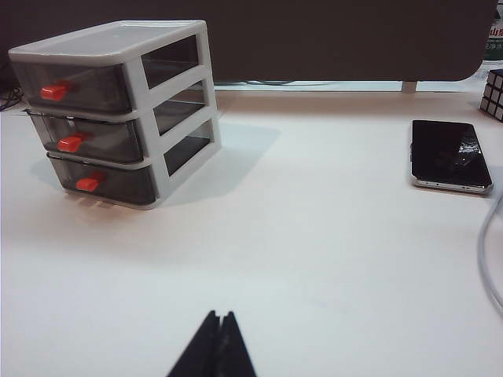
Tell me how much farther the gripper must advance to line up with the phone. Use cm. Tell me briefly. Answer: The phone: 30.6 cm.
Let me know the depth of the drawer at (130, 186). Use cm. Answer in a sentence. Answer: It's 35.2 cm away.
Estimate the left/right move needed to align the gripper with the phone. Use cm. Answer in a sentence. Answer: I'd say 22.1 cm to the right.
